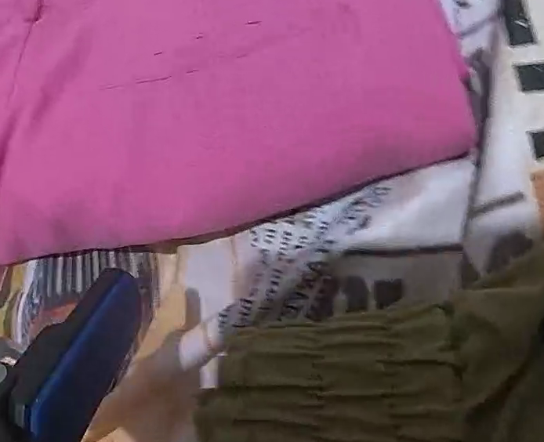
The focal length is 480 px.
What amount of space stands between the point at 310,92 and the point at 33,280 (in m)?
0.144

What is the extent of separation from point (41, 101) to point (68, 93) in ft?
0.047

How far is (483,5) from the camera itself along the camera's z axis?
0.455 feet

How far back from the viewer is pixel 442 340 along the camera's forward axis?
9.1 cm

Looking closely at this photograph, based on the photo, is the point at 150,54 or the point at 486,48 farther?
the point at 150,54

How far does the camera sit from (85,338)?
0.088m

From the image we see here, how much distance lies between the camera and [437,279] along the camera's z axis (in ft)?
0.397

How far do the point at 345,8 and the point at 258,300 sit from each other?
0.097 metres

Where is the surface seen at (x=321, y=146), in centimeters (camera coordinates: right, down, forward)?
(1.5, -2.2, 14.0)

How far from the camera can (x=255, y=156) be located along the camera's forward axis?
15.0 cm

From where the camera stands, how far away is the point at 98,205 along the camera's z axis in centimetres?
16.9

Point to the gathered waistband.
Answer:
[360, 425]

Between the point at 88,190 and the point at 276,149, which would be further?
the point at 88,190

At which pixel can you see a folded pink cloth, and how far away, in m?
(197,47), 0.171 m

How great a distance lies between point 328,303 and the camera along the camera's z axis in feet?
0.435

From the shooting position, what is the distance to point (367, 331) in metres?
0.096

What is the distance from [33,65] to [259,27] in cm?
11.4

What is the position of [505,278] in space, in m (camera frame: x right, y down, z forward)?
(0.051, 0.014, 0.098)

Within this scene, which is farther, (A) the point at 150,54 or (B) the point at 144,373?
(A) the point at 150,54
